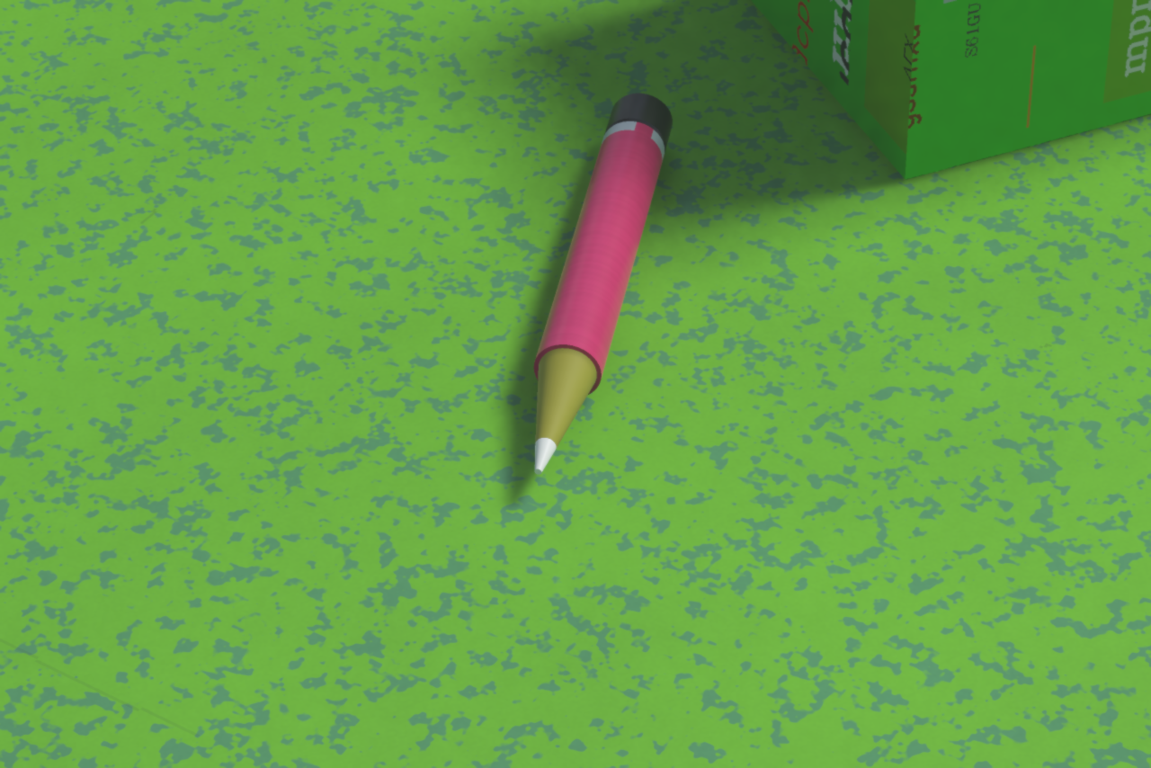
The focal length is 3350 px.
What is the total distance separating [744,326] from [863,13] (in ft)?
0.222

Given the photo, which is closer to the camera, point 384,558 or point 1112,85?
point 384,558

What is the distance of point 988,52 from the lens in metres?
0.591

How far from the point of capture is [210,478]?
541 mm

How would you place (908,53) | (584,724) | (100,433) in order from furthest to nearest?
(908,53), (100,433), (584,724)

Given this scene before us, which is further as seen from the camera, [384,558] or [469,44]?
[469,44]

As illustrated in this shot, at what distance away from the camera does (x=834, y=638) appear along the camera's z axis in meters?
0.510

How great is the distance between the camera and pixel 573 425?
21.66 inches

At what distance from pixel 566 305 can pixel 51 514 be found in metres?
0.092

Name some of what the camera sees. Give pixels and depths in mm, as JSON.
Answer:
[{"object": "marker", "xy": [598, 266], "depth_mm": 565}]

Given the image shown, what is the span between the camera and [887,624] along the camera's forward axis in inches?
20.18

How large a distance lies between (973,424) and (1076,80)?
86 millimetres

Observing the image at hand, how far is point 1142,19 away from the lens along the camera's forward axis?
23.66 inches

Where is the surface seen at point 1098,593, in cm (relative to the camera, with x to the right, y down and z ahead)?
(8.1, 3.2, 51.7)

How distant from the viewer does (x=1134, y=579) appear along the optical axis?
520 mm

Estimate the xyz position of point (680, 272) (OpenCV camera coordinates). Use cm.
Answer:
(1.8, -1.9, 58.2)

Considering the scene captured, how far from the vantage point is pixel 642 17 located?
2.115 ft

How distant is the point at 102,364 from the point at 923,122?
151 mm
